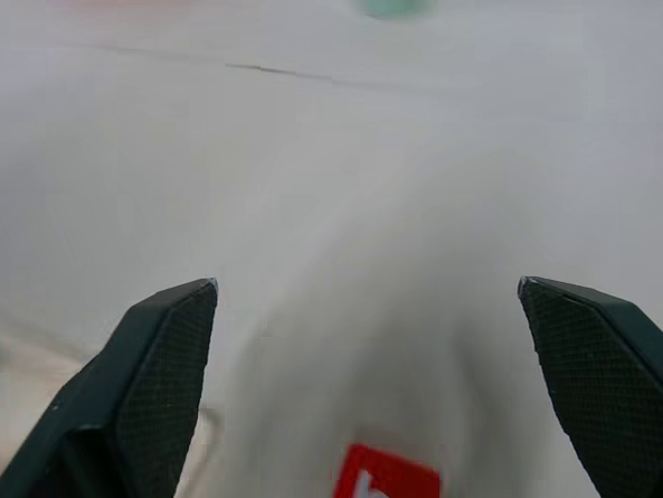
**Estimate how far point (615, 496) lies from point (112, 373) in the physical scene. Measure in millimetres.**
About 80 mm.

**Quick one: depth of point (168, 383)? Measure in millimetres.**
About 71 mm.

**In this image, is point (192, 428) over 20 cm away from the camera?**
No.

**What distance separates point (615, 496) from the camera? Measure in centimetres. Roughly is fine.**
About 7 cm.

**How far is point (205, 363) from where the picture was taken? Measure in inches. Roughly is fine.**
About 4 in.

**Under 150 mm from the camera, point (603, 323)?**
Yes.

